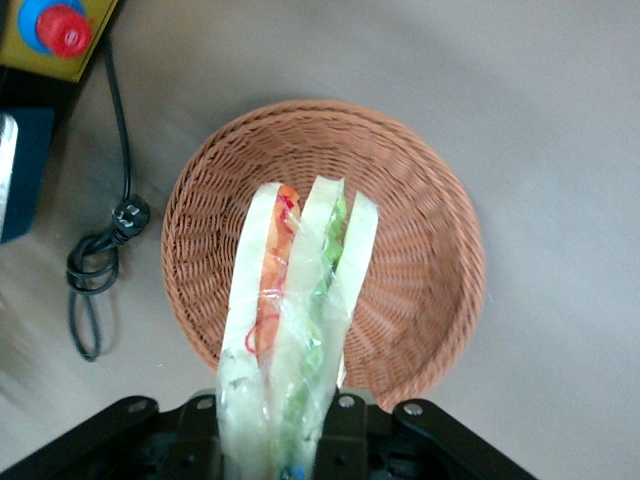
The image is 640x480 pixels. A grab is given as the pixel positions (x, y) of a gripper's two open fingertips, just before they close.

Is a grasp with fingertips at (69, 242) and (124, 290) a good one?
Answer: Yes

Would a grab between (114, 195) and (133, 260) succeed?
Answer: Yes

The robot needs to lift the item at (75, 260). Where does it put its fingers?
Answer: [[86, 219], [137, 258]]

